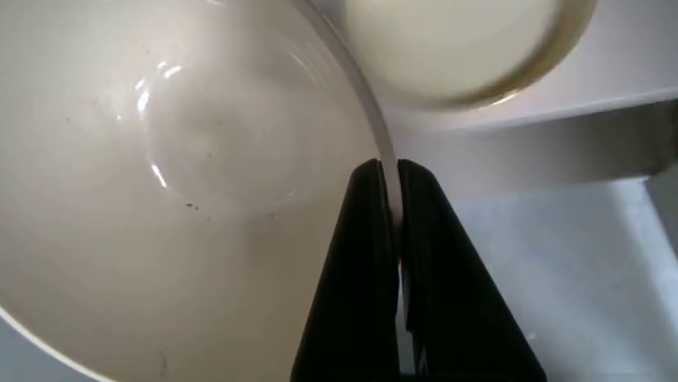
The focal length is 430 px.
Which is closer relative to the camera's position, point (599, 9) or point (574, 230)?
point (599, 9)

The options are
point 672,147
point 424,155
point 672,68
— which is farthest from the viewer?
point 424,155

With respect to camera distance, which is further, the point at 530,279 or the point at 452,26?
the point at 530,279

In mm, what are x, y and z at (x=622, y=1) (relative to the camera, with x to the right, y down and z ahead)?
(170, -113, 243)

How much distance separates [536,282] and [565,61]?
1.392ft

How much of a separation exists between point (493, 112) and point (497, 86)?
0.019m

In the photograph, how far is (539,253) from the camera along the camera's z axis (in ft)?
1.956

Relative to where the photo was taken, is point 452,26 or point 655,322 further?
point 655,322

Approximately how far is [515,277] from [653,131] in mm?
261

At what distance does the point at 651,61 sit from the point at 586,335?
450 mm

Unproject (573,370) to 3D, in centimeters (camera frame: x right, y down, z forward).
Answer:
(31.5, 24.1, 55.7)

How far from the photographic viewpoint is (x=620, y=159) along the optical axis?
0.475 metres

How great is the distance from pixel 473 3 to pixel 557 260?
0.437 metres

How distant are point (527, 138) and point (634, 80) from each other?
0.290 meters

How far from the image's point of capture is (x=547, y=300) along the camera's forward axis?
58.3cm

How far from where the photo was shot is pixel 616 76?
0.783ft

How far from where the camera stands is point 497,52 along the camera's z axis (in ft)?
0.880

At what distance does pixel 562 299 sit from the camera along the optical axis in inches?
22.70

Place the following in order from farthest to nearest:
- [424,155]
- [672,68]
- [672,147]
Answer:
[424,155] > [672,147] > [672,68]

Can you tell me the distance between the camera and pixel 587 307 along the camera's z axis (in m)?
0.564

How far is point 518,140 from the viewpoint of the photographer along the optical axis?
522mm

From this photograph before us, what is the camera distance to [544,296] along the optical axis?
0.585 m

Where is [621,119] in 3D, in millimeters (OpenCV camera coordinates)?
(331, -84, 480)
